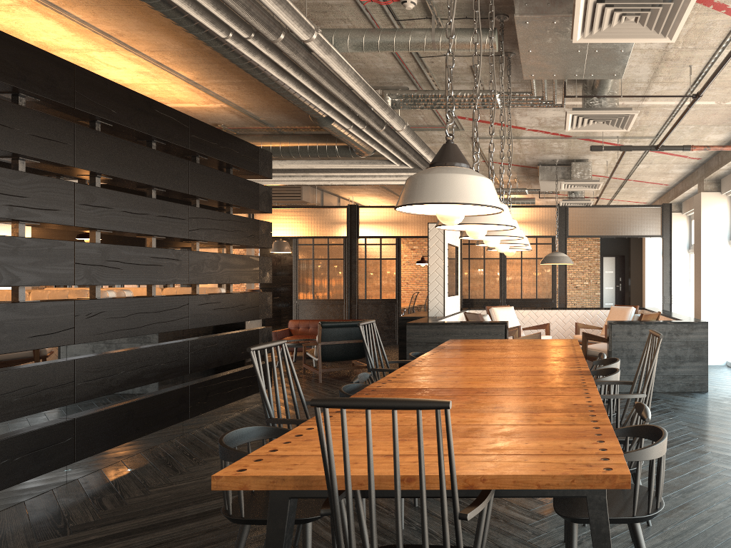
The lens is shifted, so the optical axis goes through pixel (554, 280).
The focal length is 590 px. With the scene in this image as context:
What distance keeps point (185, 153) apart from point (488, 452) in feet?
16.0

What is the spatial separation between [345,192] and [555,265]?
4484 millimetres

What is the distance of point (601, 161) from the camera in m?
8.92

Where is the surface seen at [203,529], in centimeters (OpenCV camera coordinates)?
(-186, 133, 315)

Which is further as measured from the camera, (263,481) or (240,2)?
(240,2)

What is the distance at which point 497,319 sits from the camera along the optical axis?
9391mm

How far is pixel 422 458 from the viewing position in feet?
4.84

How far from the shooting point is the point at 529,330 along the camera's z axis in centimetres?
1041

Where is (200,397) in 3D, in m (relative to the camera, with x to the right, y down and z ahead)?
(-3.13, 1.05, 5.27)

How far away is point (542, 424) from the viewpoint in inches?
86.1

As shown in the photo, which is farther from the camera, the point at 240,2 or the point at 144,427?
the point at 144,427

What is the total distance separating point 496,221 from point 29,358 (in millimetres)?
3216

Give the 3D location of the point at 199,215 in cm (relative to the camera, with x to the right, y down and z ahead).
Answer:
(-313, -57, 525)

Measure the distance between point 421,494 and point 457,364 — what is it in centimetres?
226

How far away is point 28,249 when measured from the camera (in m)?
3.54

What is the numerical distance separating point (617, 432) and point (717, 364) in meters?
7.08

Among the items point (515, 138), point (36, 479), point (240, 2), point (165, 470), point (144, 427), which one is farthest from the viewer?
point (515, 138)

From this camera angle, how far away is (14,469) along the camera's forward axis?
345 cm

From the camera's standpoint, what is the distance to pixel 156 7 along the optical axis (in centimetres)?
318

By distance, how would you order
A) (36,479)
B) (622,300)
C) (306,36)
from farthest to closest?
(622,300), (36,479), (306,36)

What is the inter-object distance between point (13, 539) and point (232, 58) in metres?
2.99

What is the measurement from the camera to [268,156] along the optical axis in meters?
6.52

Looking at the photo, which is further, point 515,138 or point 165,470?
point 515,138
